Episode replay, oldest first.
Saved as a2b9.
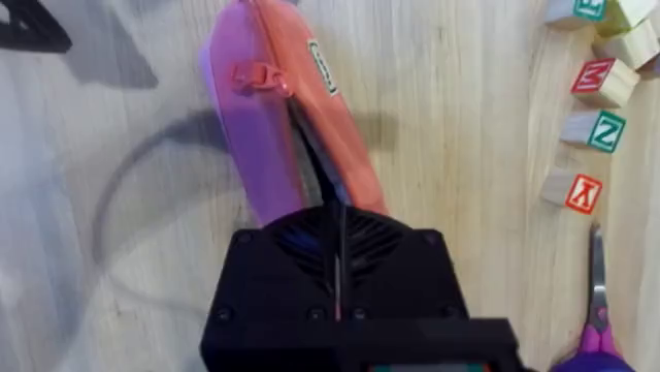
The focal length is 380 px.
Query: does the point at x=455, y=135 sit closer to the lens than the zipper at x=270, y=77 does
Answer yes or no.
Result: no
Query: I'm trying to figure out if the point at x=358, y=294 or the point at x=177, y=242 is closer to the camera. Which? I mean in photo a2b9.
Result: the point at x=358, y=294
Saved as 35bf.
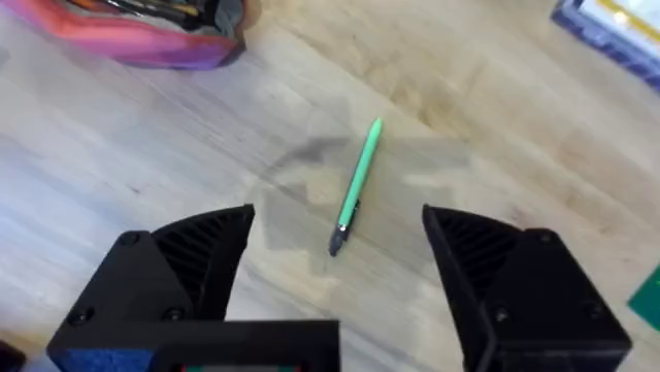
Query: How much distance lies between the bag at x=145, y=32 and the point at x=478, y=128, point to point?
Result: 31.9 centimeters
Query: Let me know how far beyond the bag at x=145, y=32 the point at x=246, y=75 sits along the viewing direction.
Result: 7.7 centimeters
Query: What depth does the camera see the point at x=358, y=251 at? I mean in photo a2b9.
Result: 16.3 centimeters
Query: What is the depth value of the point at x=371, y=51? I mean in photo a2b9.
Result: 29.2 centimeters
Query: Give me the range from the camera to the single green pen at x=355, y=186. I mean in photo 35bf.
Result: 37.8 centimeters
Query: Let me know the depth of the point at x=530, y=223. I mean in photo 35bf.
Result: 40.2 centimeters
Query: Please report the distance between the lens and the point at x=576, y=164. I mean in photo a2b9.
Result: 35.2 centimeters
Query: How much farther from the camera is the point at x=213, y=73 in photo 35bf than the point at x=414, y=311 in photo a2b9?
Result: 23.8 centimeters
